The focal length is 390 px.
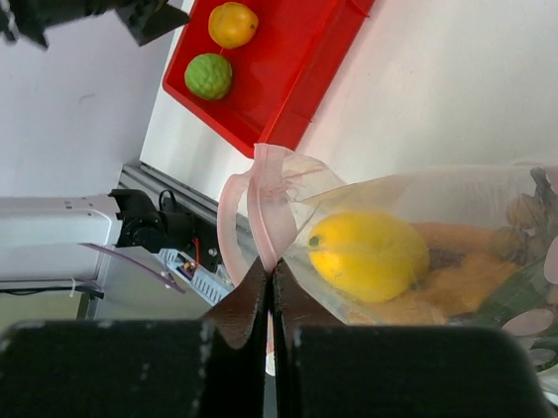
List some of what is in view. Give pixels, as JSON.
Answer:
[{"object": "mango", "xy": [367, 256]}]

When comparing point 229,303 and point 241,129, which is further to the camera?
point 241,129

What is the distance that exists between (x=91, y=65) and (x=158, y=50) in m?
0.147

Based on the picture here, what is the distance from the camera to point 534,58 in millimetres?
361

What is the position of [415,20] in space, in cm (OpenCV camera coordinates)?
(15.5, -21.4, 44.4)

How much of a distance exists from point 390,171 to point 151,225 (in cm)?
35.1

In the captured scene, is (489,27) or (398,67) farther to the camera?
(398,67)

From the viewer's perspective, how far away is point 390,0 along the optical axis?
18.42 inches

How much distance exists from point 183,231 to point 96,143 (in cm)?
34.1

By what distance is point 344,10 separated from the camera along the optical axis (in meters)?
0.453

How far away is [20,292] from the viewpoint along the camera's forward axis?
783mm

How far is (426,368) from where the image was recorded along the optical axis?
0.032m

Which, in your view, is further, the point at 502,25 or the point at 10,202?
the point at 10,202

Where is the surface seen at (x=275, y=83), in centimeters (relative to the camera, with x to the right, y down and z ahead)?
(-0.6, -18.7, 58.4)

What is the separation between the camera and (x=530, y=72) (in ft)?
1.188

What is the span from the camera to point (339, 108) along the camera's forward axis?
50.4cm

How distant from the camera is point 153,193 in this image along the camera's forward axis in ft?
2.524

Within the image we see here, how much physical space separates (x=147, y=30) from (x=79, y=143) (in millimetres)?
419
